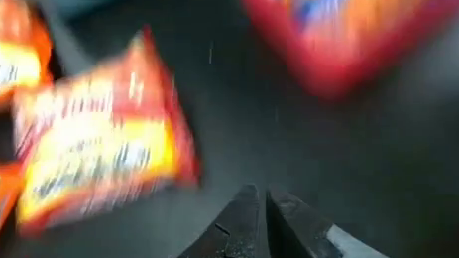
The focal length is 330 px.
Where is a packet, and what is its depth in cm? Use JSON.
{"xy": [103, 139], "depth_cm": 21.4}
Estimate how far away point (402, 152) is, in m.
0.22
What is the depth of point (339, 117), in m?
0.24
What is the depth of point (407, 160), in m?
0.22
